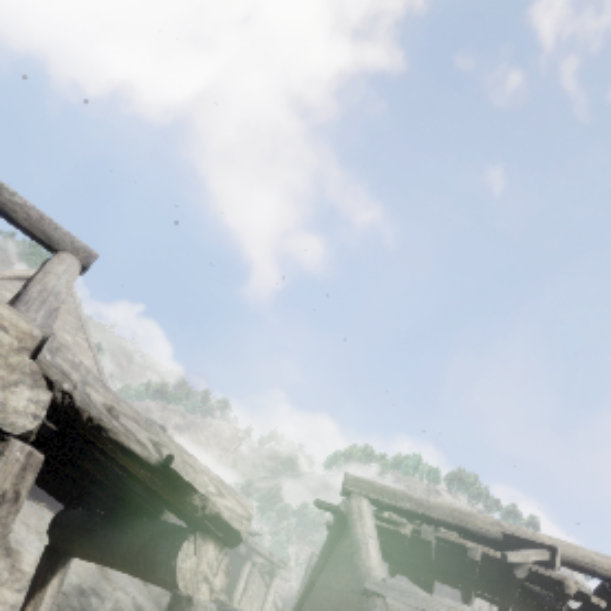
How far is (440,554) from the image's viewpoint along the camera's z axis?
13.5 metres

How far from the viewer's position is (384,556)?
1464 centimetres

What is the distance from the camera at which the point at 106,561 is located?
7.67m

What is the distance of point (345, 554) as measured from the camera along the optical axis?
1267cm

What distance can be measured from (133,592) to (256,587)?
14093 millimetres

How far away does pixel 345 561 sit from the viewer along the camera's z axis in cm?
1249

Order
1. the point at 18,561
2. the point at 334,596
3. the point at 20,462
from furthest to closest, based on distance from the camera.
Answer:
the point at 18,561 → the point at 334,596 → the point at 20,462

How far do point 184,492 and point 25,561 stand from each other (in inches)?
700

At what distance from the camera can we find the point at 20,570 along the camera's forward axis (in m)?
20.9

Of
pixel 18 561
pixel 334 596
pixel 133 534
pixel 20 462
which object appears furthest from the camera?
pixel 18 561

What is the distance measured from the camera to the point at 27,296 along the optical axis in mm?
7200

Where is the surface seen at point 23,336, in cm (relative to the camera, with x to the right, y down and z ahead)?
(-234, 26, 566)

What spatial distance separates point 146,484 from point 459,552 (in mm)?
8194

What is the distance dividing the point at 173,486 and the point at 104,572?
812 inches

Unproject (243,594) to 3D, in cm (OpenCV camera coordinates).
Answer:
(-333, 1485, 3673)

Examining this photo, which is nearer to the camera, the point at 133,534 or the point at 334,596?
the point at 133,534

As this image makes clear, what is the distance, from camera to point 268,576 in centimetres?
3809

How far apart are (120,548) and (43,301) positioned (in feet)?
8.83

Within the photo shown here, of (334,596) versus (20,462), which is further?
(334,596)

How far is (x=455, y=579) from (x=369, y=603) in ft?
13.6

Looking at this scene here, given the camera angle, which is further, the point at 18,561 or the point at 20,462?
the point at 18,561

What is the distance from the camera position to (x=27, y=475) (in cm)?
539

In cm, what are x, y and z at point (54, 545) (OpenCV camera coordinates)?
(-347, 329, 954)
